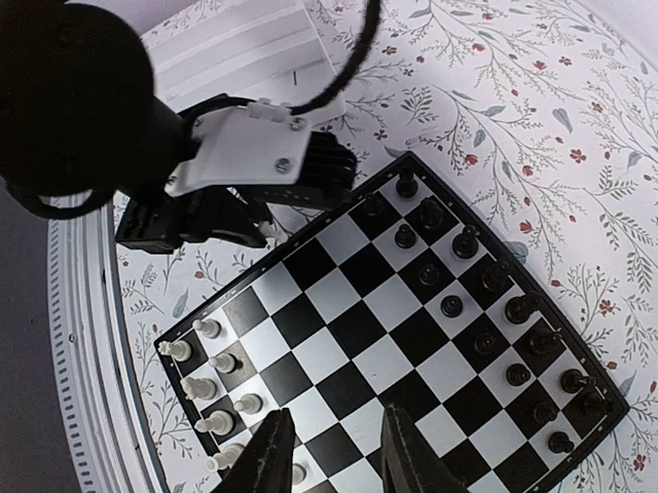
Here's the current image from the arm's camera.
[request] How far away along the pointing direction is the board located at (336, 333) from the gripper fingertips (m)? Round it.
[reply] 0.13 m.
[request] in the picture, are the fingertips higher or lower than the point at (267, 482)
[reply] In the picture, the fingertips appear higher than the point at (267, 482).
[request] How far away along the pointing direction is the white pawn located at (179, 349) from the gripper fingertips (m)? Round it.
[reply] 0.14 m.
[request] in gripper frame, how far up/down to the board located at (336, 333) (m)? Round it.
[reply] The up/down offset of the board located at (336, 333) from the tool axis, in the gripper's frame, is 0.08 m down.
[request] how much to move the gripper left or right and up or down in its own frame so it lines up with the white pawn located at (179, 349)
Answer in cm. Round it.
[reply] Go 12 cm to the left and 10 cm down.
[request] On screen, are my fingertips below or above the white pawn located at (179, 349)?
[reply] In the frame, the fingertips are below the white pawn located at (179, 349).
